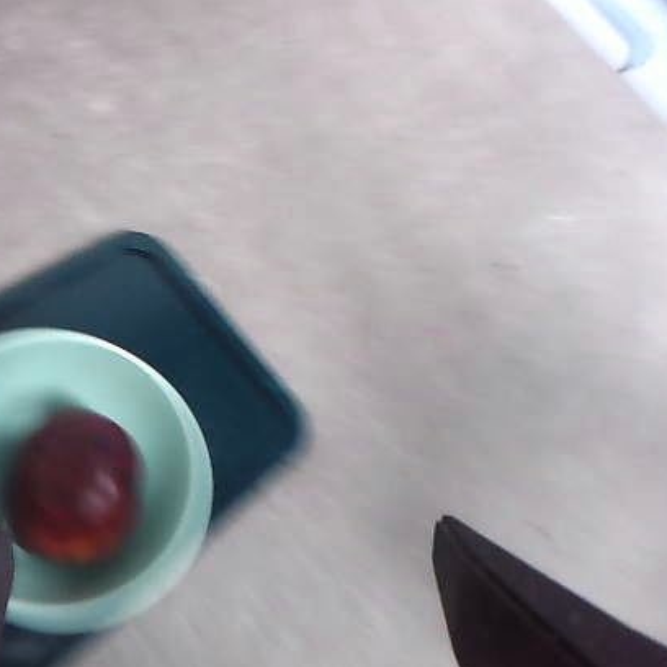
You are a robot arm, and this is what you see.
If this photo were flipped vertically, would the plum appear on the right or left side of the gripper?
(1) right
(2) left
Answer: (2) left
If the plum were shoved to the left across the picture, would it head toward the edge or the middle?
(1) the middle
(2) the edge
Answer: (2) the edge
